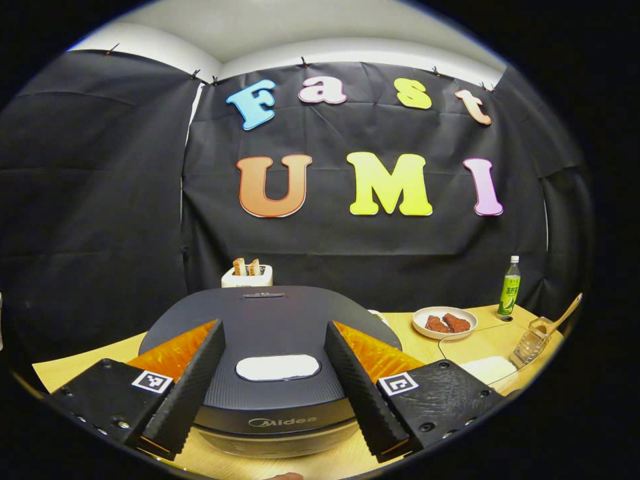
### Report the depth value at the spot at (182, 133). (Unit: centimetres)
71.6

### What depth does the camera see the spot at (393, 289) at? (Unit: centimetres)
72.4

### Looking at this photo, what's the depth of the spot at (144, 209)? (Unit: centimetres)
59.7

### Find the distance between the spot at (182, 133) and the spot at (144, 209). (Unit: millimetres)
460

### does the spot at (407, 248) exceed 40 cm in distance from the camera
yes

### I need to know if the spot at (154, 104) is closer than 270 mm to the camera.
no

